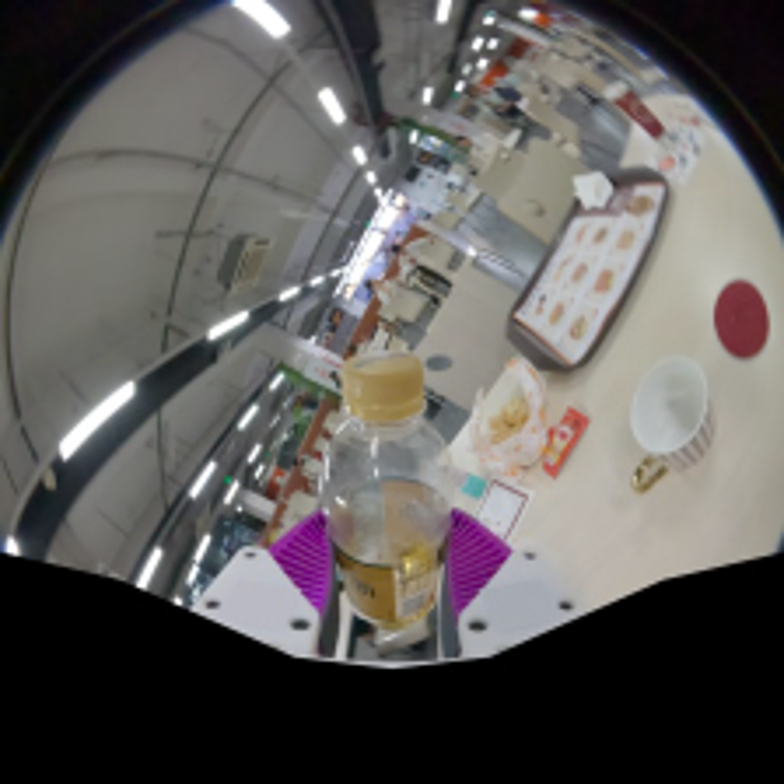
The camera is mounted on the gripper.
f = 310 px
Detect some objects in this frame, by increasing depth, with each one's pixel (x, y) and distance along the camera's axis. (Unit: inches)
- red snack packet: [565, 435]; 12.7 in
- white card: [502, 505]; 14.9 in
- crumpled white napkin: [593, 190]; 15.3 in
- food in paper wrapper: [505, 425]; 16.3 in

